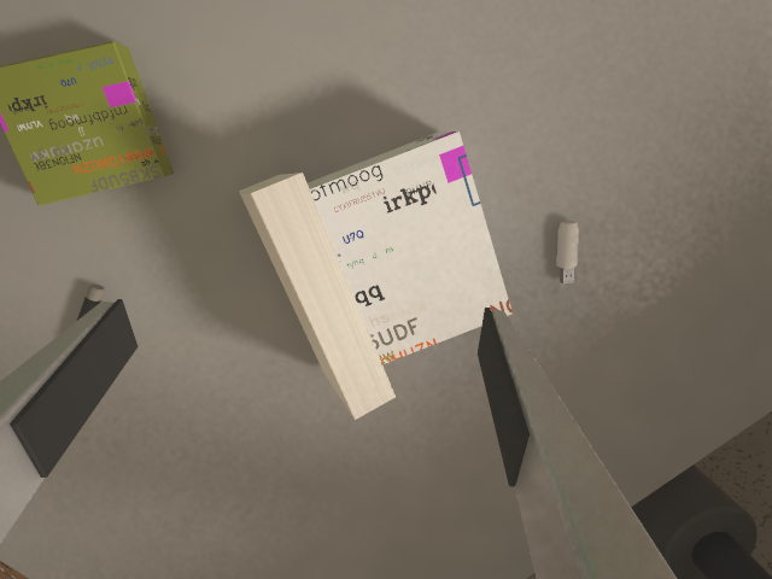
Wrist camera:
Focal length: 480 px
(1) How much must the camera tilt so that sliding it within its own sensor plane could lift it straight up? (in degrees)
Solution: approximately 71 deg
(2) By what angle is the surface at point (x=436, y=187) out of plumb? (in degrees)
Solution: approximately 90 deg
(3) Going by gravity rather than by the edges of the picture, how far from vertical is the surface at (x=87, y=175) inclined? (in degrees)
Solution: approximately 90 deg
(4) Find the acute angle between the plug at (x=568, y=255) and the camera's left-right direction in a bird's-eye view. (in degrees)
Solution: approximately 86 deg
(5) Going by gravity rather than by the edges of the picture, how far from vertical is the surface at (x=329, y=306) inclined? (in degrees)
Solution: approximately 75 deg
